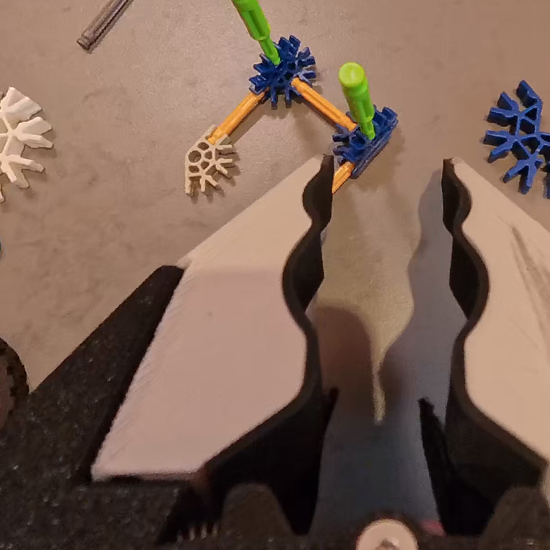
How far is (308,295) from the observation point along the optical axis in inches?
4.16

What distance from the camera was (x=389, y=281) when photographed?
149mm

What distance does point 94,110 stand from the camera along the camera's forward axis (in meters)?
0.18

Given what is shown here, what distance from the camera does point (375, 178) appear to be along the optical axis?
155mm

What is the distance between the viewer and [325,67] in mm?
165

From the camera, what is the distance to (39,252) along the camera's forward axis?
17.4 cm

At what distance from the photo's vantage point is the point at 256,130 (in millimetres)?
166

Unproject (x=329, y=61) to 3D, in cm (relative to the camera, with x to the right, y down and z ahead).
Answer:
(1.9, -7.1, 16.5)

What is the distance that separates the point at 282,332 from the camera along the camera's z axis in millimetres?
84

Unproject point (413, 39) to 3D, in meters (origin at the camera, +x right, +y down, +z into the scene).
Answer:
(0.046, -0.079, 0.160)

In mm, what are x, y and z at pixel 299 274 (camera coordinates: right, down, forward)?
(6, -1, 100)

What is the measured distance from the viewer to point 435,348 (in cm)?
14.3
